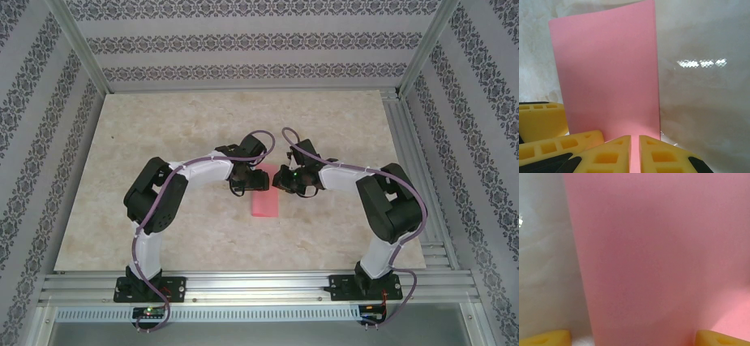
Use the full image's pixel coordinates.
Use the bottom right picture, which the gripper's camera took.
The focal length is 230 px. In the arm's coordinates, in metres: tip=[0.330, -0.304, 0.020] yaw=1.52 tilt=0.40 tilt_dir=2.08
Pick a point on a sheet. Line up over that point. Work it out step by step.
Sheet: pixel (664, 231)
Where the gripper would land: (629, 334)
Gap right in the picture ≈ 0.013 m
Gap up in the picture ≈ 0.044 m
Picture right, in the arm's axes = (cos(yaw), sin(yaw)) = (cos(1.52), sin(1.52)) = (0.051, 0.999)
Picture up, in the arm's axes = (-sin(yaw), cos(yaw)) = (-0.999, 0.051)
Move = gap right × picture right + gap up × picture up = 0.013 × (0.051, 0.999) + 0.044 × (-0.999, 0.051) = (-0.043, 0.015) m
Target = tip + move = (0.330, -0.304) + (-0.043, 0.015) = (0.287, -0.289) m
Distance to move = √((-0.043)² + 0.015²) = 0.046 m
Lined up before moving (within 0.02 m)? 0.046 ≥ 0.02, so no
